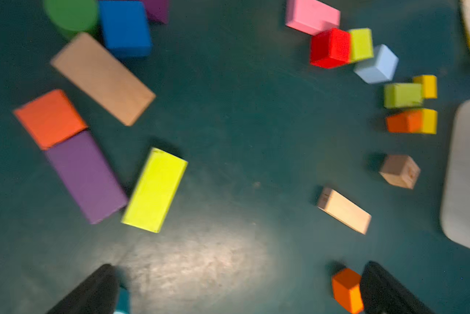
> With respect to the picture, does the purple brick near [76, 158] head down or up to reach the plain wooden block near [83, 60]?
Up
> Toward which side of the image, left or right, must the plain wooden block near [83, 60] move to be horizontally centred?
Right
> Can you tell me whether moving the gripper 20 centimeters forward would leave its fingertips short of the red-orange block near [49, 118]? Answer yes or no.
No
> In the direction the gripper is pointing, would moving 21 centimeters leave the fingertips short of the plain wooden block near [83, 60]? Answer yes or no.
No
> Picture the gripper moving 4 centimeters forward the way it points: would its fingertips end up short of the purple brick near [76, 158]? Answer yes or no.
Yes
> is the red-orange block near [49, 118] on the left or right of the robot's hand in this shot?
Left
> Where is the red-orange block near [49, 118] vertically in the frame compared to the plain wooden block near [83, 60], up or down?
Down
